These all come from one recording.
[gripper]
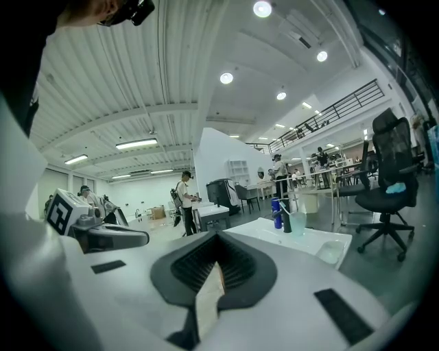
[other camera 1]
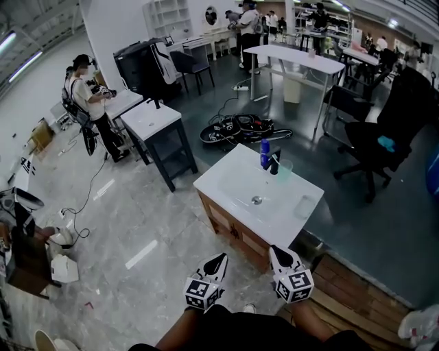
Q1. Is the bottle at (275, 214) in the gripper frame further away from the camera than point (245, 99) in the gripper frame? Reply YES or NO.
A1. NO

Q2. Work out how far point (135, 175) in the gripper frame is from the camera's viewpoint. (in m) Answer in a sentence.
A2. Judging by eye, point (135, 175) in the gripper frame is 4.14 meters from the camera.

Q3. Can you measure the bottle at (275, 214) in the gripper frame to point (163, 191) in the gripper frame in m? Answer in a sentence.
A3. The straight-line distance between the bottle at (275, 214) in the gripper frame and point (163, 191) in the gripper frame is 4.97 meters.

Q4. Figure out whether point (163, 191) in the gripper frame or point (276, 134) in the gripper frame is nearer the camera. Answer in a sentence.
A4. Of the two, point (276, 134) in the gripper frame and point (163, 191) in the gripper frame, the one nearest the camera is point (163, 191) in the gripper frame.

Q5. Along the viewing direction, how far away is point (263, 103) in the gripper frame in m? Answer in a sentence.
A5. The camera is separated from point (263, 103) in the gripper frame by 4.99 meters.

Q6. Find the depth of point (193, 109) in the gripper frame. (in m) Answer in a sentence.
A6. The estimated depth of point (193, 109) in the gripper frame from the camera is 1.76 meters.

